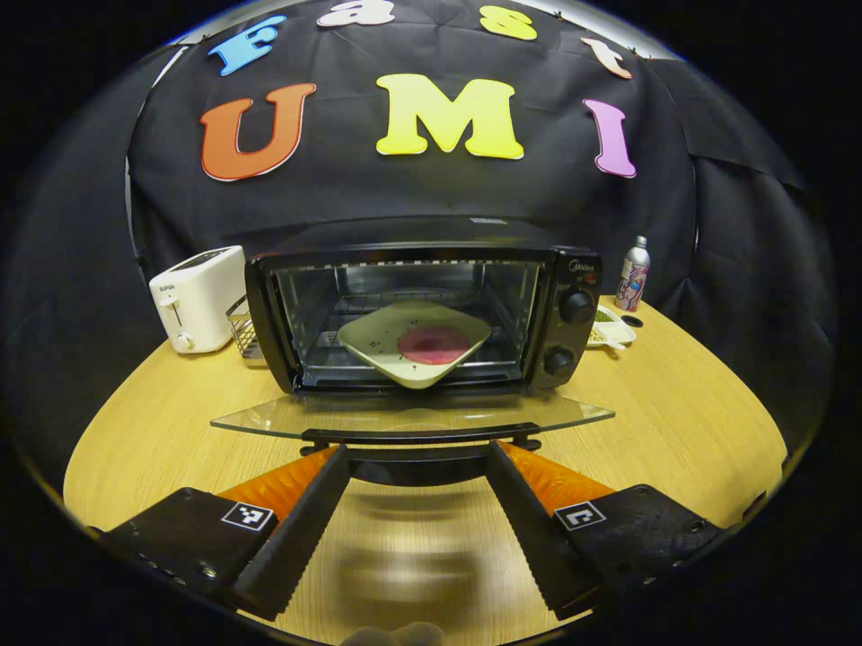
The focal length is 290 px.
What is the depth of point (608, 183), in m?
0.527
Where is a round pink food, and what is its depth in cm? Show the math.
Position in the image: (435, 344)
Edge pixels: (398, 345), (470, 345)
Size in the image = 470 - 398 = 72 px
Physical size: about 7.4 cm
Depth = focal length * physical size / size in the image = 290 * 7.4 / 72 = 29.8 cm
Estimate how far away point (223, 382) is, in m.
0.316
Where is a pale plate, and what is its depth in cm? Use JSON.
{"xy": [366, 335], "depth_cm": 31.1}
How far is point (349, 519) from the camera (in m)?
0.173
